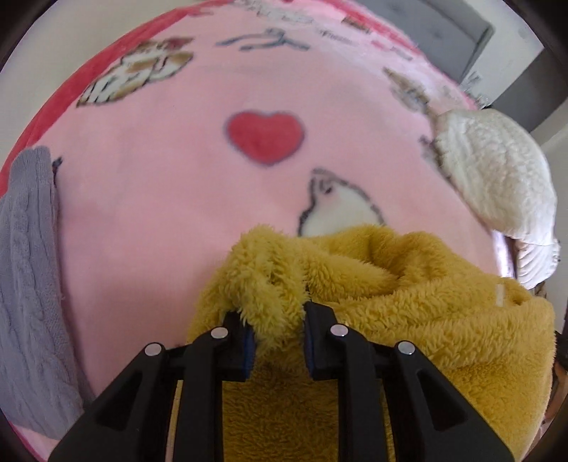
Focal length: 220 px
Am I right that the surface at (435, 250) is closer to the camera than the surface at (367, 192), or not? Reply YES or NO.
YES.
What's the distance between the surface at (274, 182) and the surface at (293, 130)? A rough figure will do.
Just about 3 inches.
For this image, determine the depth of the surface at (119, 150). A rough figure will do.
About 6 inches.
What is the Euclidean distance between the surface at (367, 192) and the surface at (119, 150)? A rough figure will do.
My estimate is 10 inches.
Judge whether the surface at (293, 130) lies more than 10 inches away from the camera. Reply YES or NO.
NO.
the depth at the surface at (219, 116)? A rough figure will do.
8 inches from the camera.
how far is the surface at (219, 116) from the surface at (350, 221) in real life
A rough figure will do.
Close to 7 inches.
